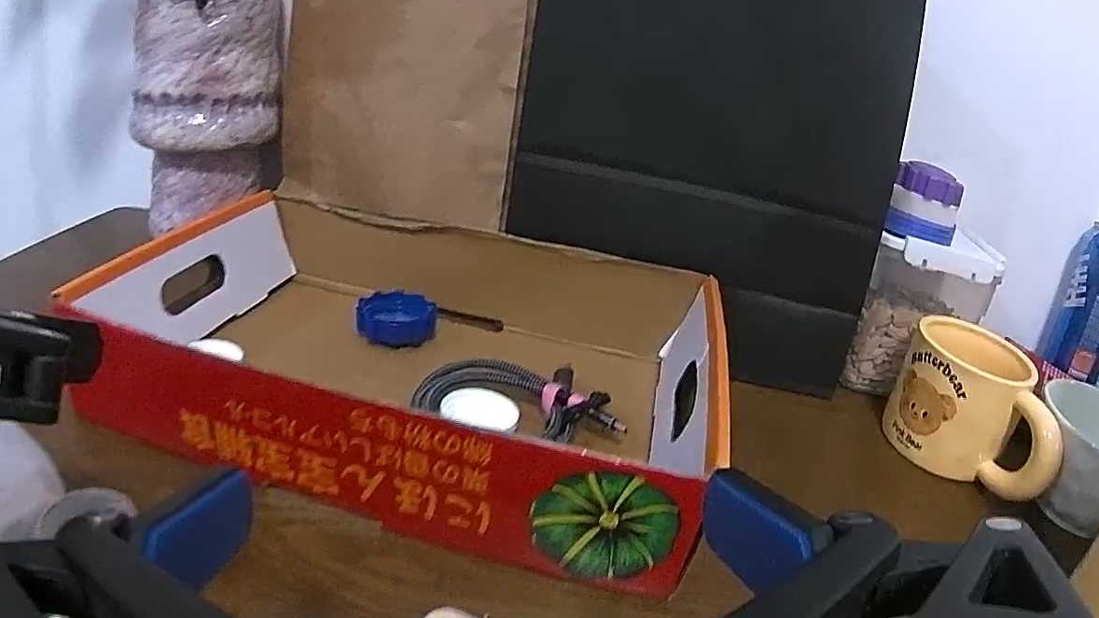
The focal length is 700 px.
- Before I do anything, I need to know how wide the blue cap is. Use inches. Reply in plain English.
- About 2 inches.
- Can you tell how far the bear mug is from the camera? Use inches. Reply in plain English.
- Approximately 14 inches.
